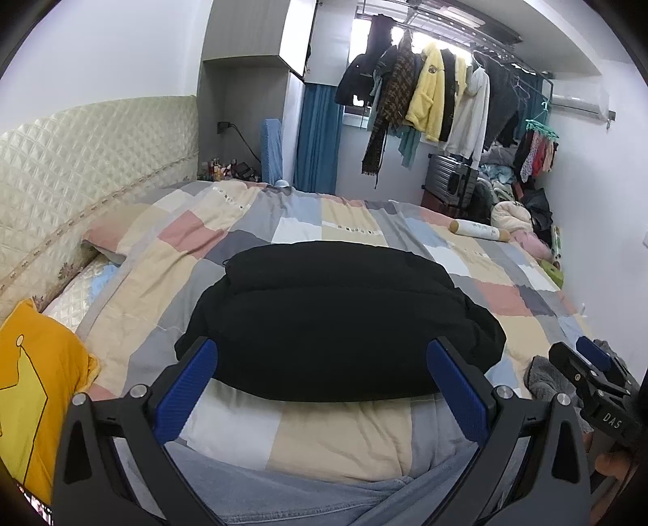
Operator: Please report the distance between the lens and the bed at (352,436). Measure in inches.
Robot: 12.5 in
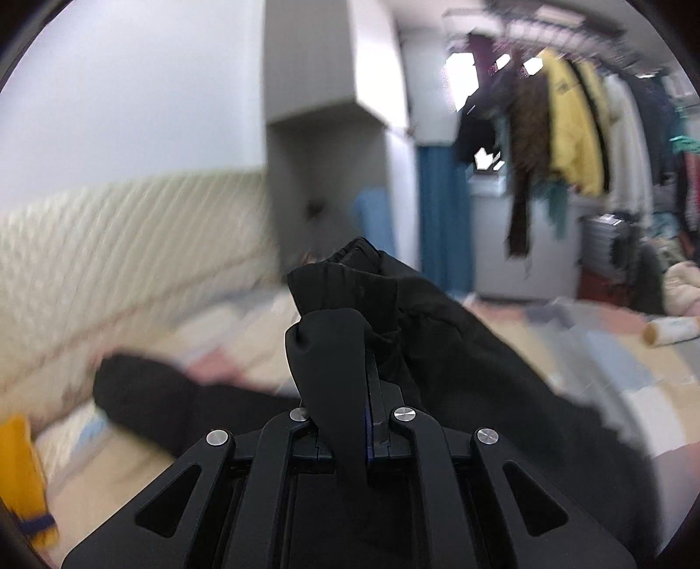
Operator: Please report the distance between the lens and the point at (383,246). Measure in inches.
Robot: 42.0 in
